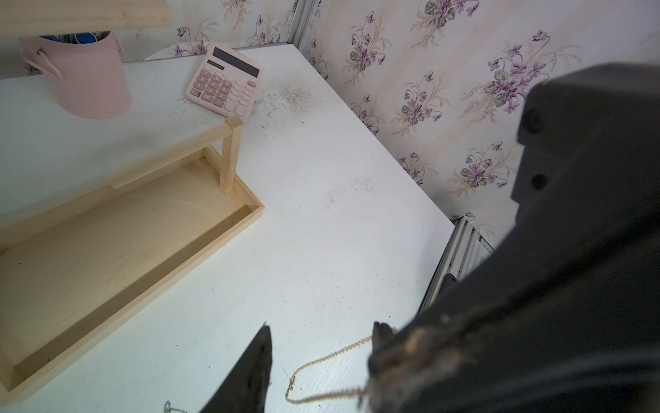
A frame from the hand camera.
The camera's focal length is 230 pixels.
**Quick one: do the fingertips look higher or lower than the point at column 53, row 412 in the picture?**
Higher

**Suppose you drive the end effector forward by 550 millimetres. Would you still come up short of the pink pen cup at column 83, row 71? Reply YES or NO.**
NO

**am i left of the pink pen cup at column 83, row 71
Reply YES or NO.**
NO

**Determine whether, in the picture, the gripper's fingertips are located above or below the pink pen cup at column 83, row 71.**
Below

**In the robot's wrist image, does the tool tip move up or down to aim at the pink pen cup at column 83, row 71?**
Up

